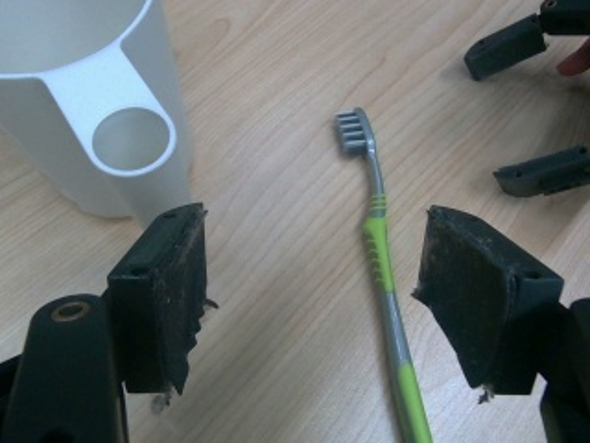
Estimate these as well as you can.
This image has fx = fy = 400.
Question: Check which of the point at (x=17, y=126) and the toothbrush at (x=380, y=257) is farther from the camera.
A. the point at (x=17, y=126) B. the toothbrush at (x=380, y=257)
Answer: B

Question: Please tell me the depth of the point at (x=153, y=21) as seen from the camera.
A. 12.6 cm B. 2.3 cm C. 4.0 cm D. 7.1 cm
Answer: A

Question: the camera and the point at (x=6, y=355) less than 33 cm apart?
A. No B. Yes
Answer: B

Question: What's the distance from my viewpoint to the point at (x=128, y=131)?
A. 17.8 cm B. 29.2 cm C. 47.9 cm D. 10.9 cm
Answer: D

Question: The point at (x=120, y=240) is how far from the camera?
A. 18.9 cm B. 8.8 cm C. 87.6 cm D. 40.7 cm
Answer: A

